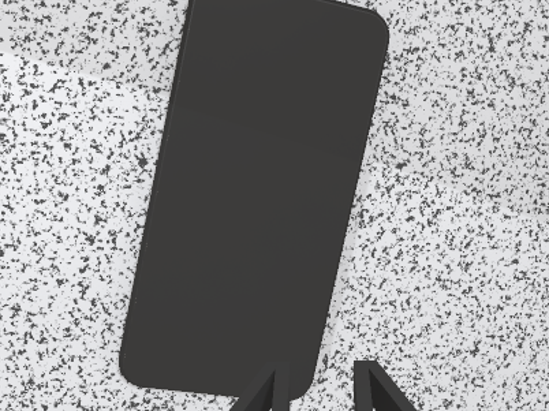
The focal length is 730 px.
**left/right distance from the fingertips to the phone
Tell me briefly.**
Close to 2.6 cm to the left.

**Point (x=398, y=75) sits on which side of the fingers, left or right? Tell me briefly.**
My answer: right.

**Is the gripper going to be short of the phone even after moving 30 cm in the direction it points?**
no

